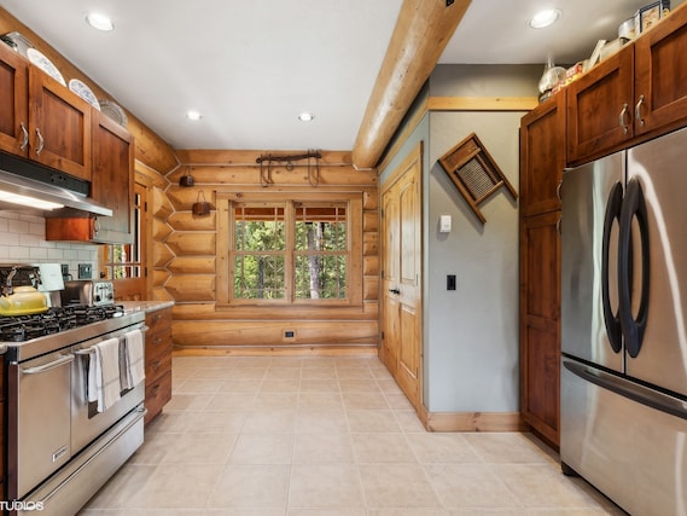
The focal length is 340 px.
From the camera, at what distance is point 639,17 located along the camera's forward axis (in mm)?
1825

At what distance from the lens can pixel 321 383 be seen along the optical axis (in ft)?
11.5

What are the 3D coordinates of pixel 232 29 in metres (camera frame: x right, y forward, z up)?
(-0.72, 2.16, 1.47)

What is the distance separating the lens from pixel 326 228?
4.82m

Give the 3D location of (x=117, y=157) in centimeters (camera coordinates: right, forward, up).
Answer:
(-174, 255, 77)

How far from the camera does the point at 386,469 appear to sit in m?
2.07

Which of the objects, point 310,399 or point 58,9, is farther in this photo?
point 310,399

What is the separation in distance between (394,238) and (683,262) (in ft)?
8.08

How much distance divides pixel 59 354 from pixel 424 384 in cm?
231

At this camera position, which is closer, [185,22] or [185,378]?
[185,22]

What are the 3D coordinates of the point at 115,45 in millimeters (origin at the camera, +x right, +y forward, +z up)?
(-1578, 2281, 1467)

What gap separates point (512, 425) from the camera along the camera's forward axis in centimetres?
254

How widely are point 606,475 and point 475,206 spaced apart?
1687mm

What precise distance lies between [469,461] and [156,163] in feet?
14.1

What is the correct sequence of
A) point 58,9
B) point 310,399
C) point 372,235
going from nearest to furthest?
point 58,9, point 310,399, point 372,235

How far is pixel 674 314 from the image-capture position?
1.44 m

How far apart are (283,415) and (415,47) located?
279cm

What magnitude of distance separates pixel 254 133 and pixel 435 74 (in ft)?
7.32

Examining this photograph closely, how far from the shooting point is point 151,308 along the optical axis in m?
2.42

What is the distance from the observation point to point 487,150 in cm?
254

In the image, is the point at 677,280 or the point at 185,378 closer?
the point at 677,280

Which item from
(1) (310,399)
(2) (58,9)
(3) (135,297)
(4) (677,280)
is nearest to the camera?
(4) (677,280)

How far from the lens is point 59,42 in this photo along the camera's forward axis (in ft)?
7.32
